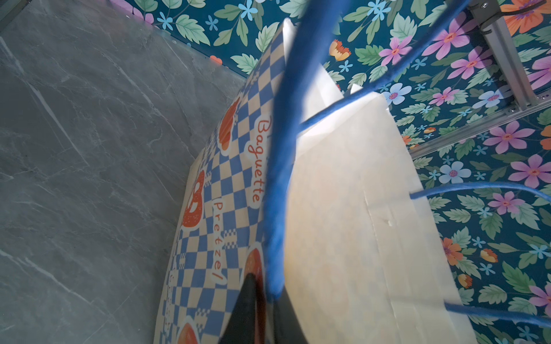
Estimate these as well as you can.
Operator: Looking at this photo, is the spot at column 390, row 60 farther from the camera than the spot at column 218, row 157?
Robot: yes
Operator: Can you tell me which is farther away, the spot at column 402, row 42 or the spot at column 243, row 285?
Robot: the spot at column 402, row 42
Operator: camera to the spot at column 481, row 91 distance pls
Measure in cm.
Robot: 57.3 centimetres
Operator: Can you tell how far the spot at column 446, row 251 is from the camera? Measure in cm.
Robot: 70.7 centimetres
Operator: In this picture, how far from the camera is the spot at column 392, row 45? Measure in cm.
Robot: 46.4 centimetres
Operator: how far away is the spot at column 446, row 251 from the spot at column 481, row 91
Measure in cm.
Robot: 51.9 centimetres
